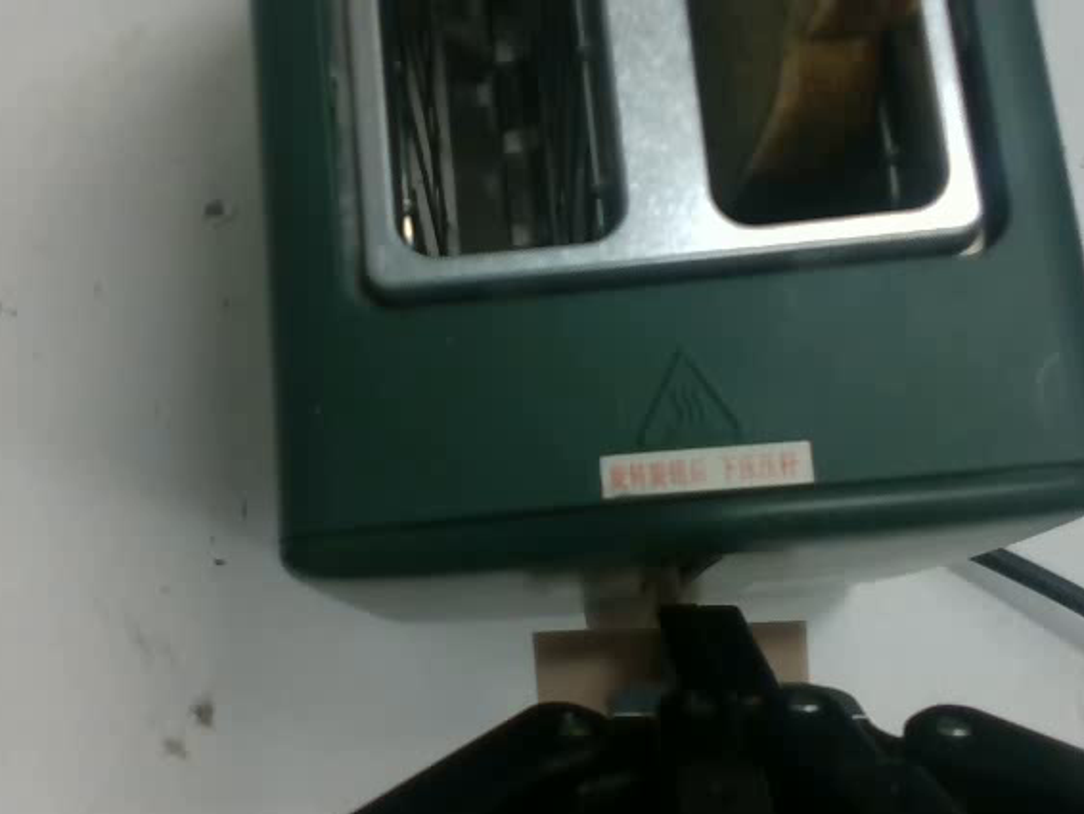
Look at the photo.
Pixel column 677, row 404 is 159 millimetres above the work surface.
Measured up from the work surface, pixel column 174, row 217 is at 0 millimetres.
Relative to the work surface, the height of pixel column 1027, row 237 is 157 millimetres.
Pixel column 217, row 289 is 0 millimetres above the work surface.
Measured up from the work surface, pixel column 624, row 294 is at 159 millimetres.
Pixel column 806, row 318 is 159 millimetres above the work surface.
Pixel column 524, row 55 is 71 millimetres above the work surface.
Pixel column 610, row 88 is 157 millimetres above the work surface.
